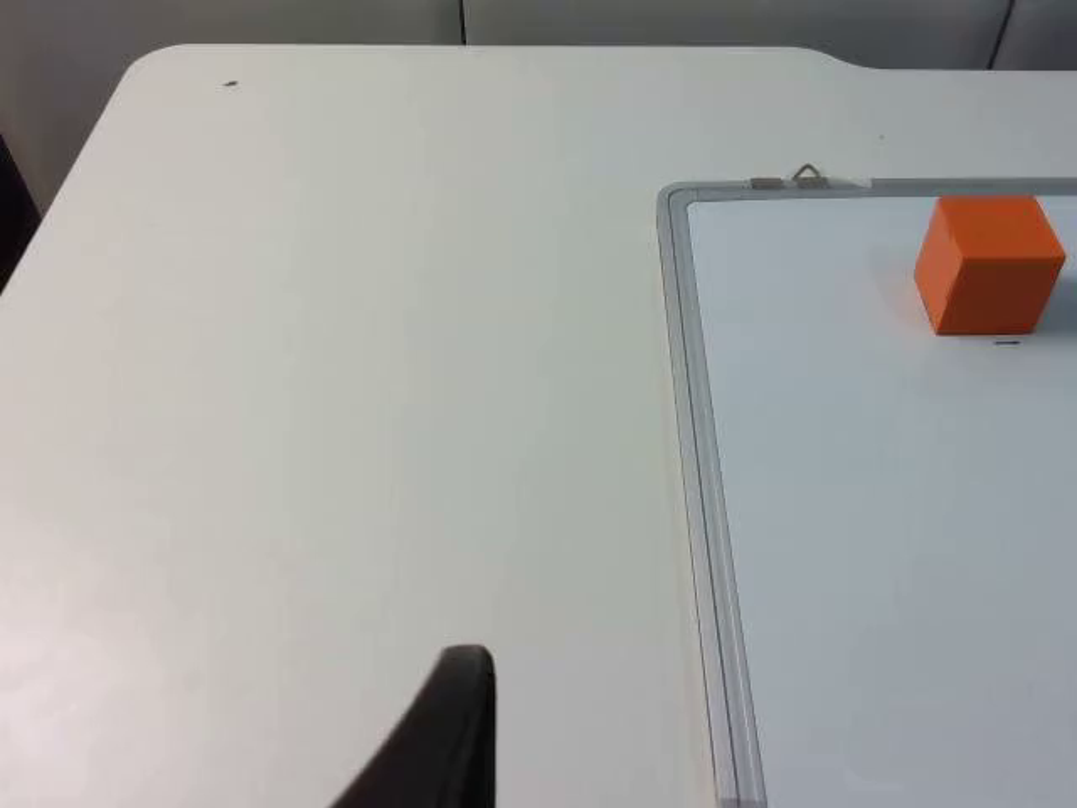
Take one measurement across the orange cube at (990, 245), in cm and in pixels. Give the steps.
Real size ≈ 7.0 cm
Opposite edges: (990, 196), (990, 335)
Apparent size = 335 − 196 = 139 px
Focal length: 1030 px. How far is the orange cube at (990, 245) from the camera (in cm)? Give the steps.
Distance from the camera = focal length × real size / apparent size = 1030 × 7.0 / 139 = 51.9 cm
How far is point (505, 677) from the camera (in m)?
0.416
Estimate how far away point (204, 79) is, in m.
0.728
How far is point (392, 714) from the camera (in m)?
0.407
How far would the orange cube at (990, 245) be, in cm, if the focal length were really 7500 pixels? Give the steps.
Distance from the camera = focal length × real size / apparent size = 7500 × 7.0 / 139 = 377.7 cm
